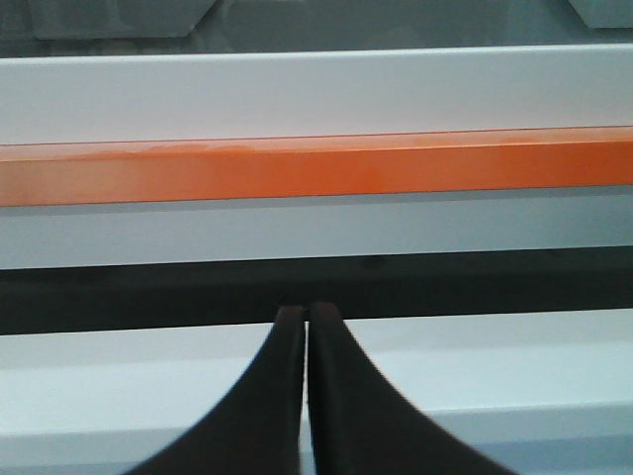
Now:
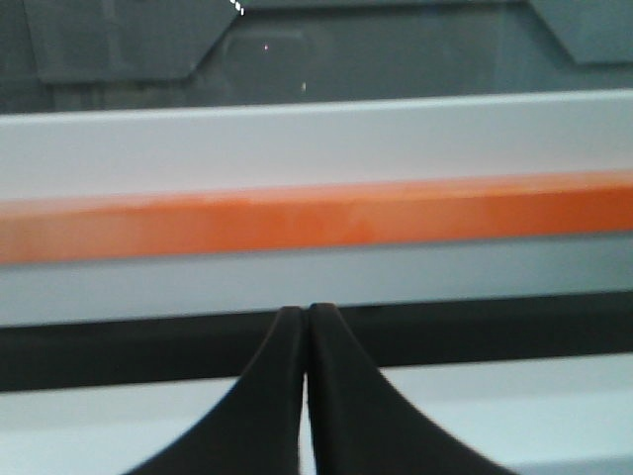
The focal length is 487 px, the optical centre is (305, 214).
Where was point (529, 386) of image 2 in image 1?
[530, 339]
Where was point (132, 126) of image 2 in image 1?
[130, 68]
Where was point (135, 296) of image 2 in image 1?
[136, 245]
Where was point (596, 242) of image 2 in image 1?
[606, 197]
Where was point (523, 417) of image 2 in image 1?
[523, 368]
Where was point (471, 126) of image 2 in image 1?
[484, 73]
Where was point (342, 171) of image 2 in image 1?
[349, 120]
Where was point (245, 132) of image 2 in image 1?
[249, 76]
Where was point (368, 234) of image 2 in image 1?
[374, 184]
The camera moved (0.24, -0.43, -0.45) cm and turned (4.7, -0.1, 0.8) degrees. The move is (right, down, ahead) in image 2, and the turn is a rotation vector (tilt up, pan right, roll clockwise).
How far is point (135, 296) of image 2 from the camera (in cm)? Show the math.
In image 1: (136, 245)
Lens distortion: small
With the camera's turn undone = (136, 245) rotated by (-4.7, 0.1, -0.8) degrees = (136, 288)
Shift in y = 288 − 296 = -8 px, too small to triangulate
Depth ≈ 23.2 cm
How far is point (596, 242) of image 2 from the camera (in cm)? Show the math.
In image 1: (606, 197)
Lens distortion: small
With the camera's turn undone = (606, 197) rotated by (-4.7, 0.1, -0.8) degrees = (607, 233)
Shift in x = 607 − 596 = 11 px
Pixels from centre = 607 − 305 = 302 px
Depth = (focal length × move right − pixels from centre × move ahead) ÷ shift = (487 × 0.24 − 302 × (-0.45)) ÷ 11 = (116.88 − (-135.9)) ÷ 11 = 252.78 ÷ 11 = 23.0 cm
